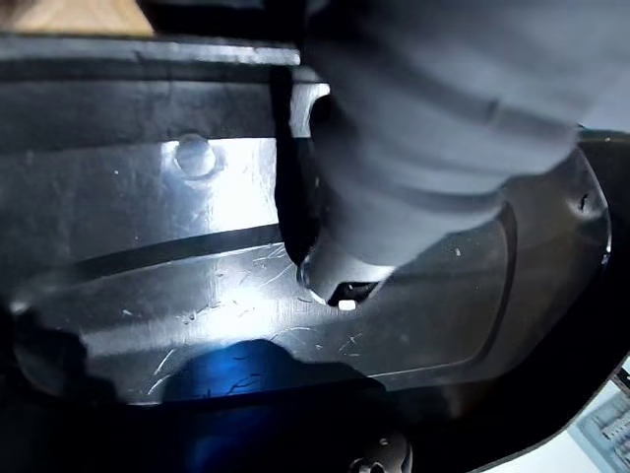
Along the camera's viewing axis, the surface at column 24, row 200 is 9 cm out.
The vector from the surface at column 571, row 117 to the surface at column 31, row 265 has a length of 16 cm.
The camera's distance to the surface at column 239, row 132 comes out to 10 cm.
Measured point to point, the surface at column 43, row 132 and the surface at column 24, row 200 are 2 cm apart.
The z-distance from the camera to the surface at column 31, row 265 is 10 cm.
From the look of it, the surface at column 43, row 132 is 9 cm from the camera.
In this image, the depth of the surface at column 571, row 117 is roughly 6 cm.
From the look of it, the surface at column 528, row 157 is 7 cm from the camera.
